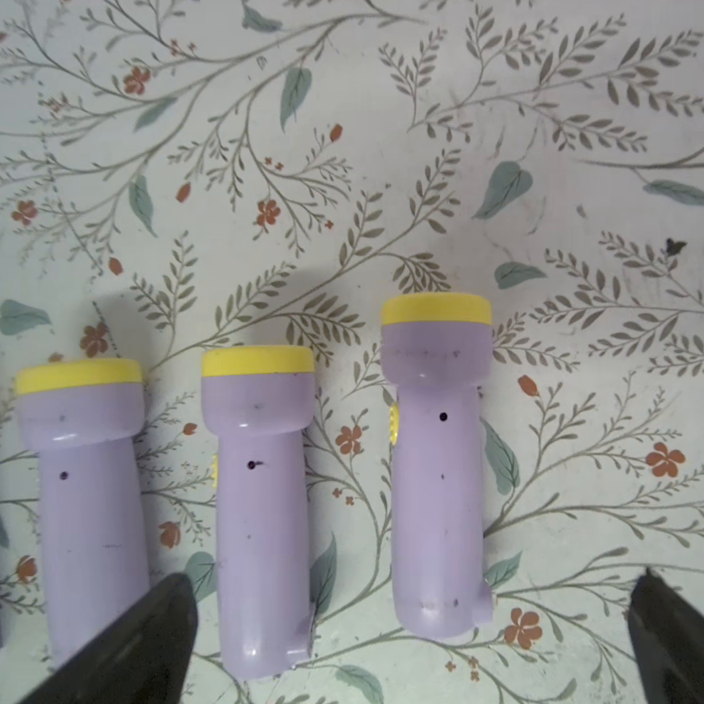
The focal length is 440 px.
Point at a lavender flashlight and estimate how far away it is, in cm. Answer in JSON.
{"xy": [439, 338], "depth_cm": 16.6}
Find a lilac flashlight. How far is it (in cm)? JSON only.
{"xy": [81, 401], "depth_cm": 18.3}
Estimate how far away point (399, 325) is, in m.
0.171
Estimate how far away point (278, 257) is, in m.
0.222
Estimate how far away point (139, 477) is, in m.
0.219
